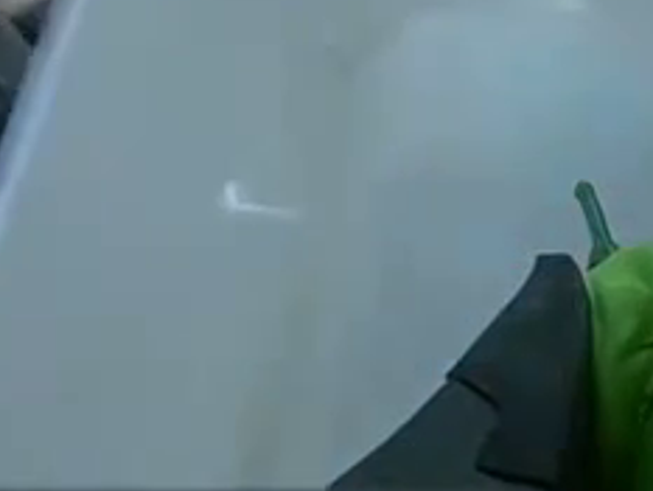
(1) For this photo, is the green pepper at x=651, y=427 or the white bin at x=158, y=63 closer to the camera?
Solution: The green pepper, it seems.
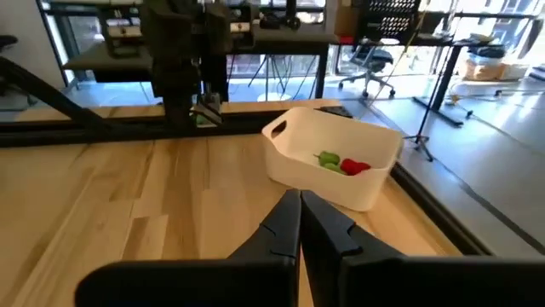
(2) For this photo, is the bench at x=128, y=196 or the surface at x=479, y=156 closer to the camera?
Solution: The bench at x=128, y=196, it seems.
